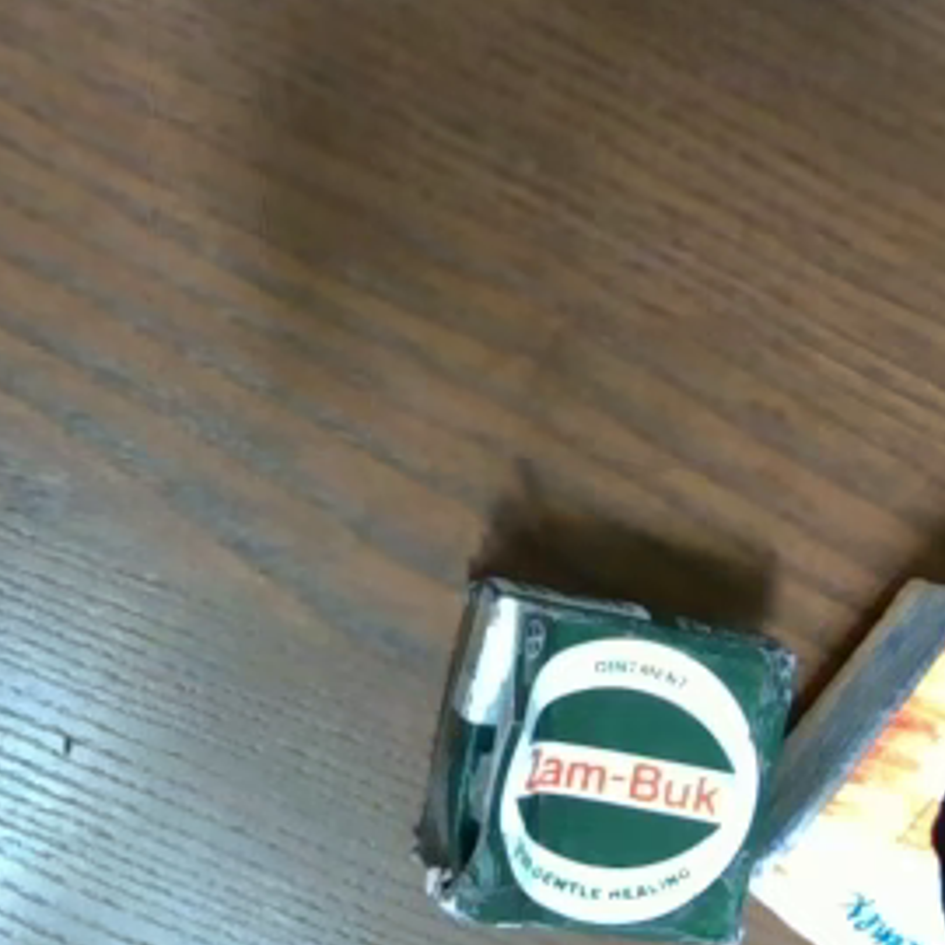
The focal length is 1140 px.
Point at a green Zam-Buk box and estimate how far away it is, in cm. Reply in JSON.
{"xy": [617, 708], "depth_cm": 21.4}
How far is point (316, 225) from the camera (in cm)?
23.5
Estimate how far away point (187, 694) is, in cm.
23.7
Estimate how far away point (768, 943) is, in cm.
25.0
